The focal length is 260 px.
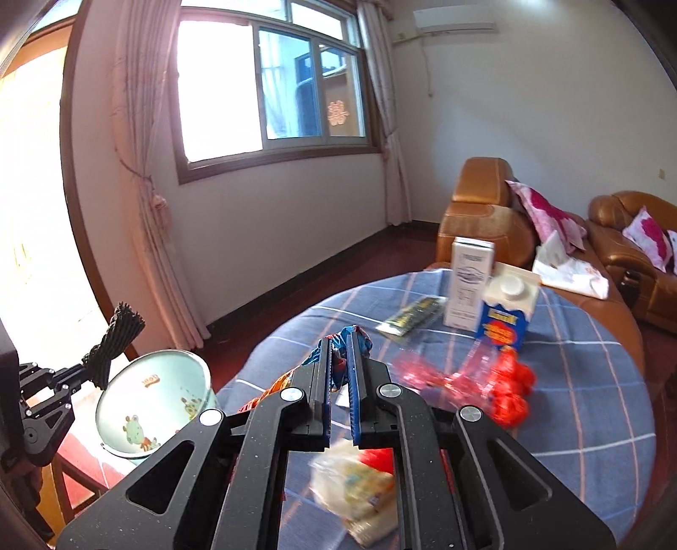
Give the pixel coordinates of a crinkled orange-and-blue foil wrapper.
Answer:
(339, 339)

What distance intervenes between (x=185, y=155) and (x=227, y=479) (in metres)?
1.304

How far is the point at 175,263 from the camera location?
0.973 m

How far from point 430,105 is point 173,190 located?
232.1cm

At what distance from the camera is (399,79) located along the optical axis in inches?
79.92

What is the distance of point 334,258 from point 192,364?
1.702 m

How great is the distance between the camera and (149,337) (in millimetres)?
1002

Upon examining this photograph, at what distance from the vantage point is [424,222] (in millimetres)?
2563

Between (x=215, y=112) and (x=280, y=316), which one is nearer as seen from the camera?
(x=215, y=112)

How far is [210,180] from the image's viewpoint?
113.1 cm

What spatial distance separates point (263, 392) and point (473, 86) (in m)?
2.714

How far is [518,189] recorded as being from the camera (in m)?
1.048

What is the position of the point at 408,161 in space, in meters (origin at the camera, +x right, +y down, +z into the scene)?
(0.732, -1.161, 2.373)

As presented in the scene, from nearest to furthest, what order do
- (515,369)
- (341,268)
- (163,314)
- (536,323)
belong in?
(515,369)
(536,323)
(163,314)
(341,268)

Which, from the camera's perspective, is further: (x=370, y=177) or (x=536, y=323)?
(x=370, y=177)

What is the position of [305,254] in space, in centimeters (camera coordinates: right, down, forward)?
(-20.4, -16.1, 178.5)

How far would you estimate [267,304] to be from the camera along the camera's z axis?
1591mm

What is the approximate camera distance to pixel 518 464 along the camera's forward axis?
4.0 centimetres
